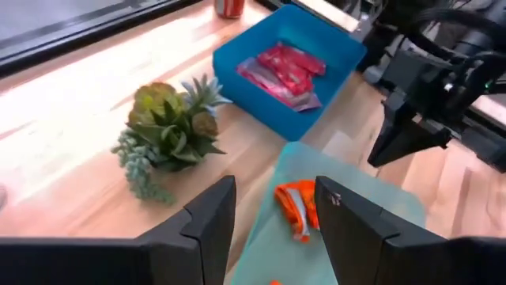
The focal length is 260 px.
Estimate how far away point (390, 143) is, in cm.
30.9
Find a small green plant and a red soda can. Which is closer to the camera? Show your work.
Small green plant: at (168, 138), depth ≈ 25.9 cm
Red soda can: at (227, 12), depth ≈ 54.1 cm
Comparison: 25.9 < 54.1
Closer to the camera: small green plant
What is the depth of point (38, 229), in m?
0.267
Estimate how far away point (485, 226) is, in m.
0.399
